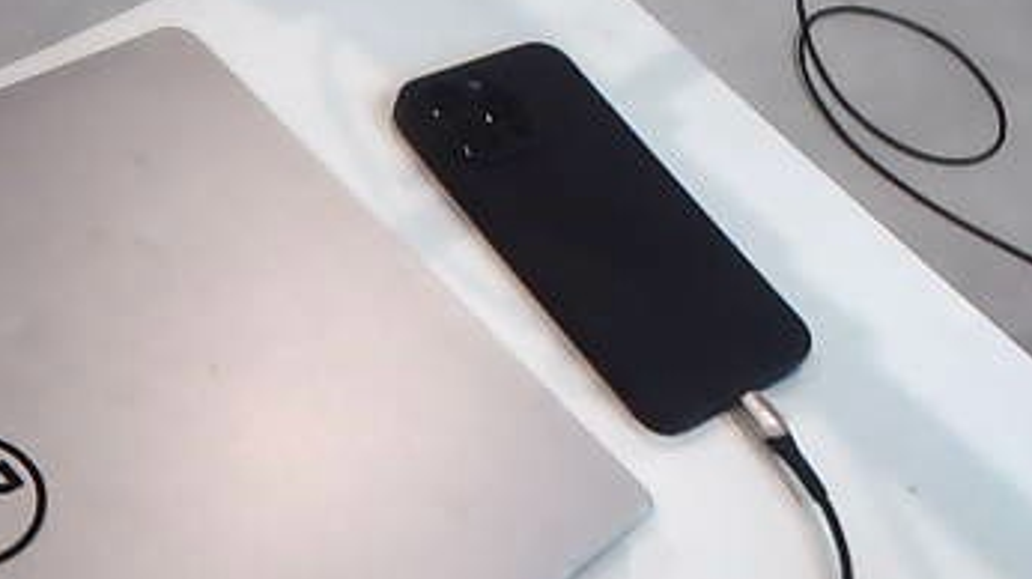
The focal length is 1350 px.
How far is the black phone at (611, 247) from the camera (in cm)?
49.8
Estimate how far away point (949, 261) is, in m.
1.572
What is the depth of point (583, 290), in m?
0.456
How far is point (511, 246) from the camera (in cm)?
46.1
